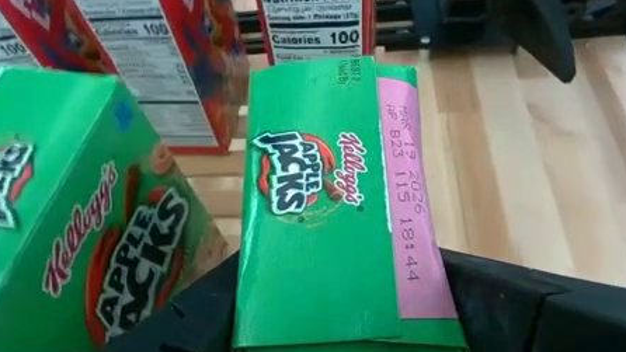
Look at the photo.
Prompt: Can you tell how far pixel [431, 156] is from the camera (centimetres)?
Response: Looks like 44.2 cm.

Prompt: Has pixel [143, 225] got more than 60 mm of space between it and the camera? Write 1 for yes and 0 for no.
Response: 1

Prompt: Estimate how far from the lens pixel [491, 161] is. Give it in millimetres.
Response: It's roughly 433 mm from the lens.

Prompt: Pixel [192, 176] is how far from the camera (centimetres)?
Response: That's 23.4 cm.

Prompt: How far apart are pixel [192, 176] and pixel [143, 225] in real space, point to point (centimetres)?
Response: I'd say 10.9 cm.

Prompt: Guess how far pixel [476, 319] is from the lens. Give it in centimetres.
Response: Maybe 7.1 cm.

